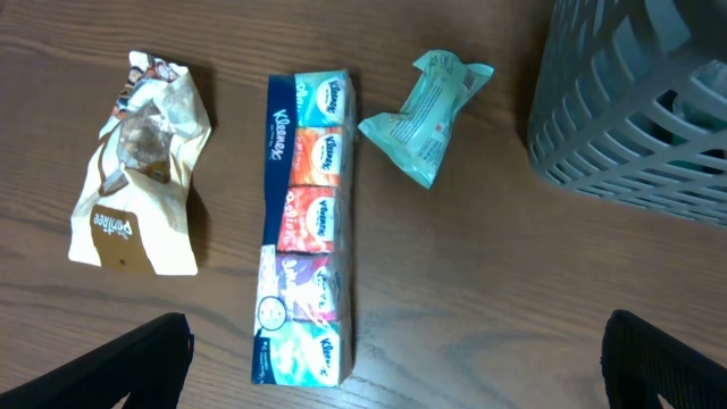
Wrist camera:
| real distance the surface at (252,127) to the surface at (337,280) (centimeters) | 18.8 |
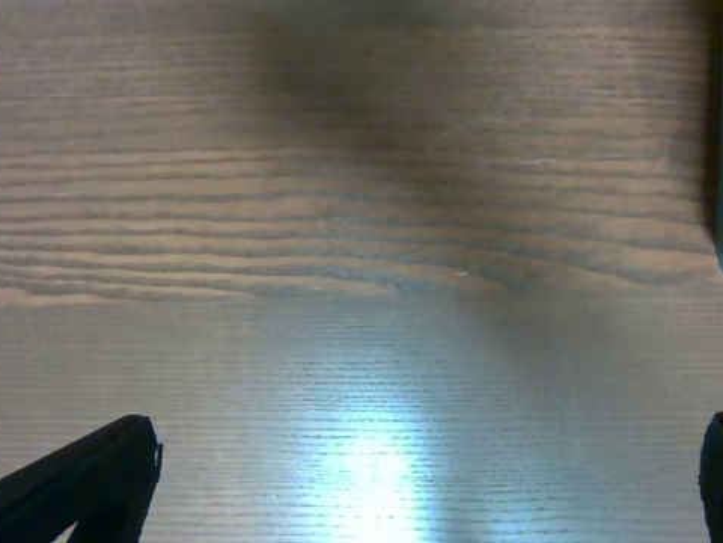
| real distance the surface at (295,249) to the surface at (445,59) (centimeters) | 13.1 |
